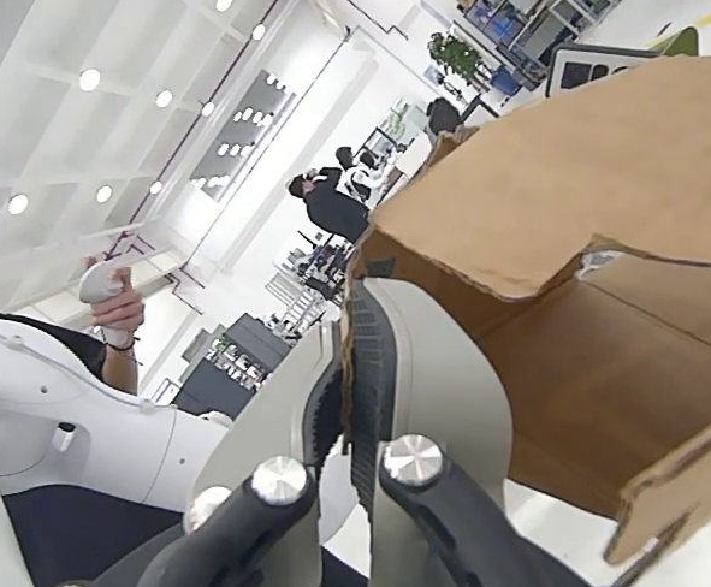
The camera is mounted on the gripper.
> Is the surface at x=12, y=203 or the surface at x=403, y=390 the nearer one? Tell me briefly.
Looks like the surface at x=403, y=390.
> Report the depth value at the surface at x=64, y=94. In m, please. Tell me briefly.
Close to 4.51 metres.
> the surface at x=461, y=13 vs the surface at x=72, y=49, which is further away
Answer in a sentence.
The surface at x=461, y=13, it's more distant.
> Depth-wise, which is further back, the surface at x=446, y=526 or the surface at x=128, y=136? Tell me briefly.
the surface at x=128, y=136
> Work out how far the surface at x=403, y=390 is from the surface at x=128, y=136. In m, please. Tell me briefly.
Roughly 6.15 metres in a straight line.
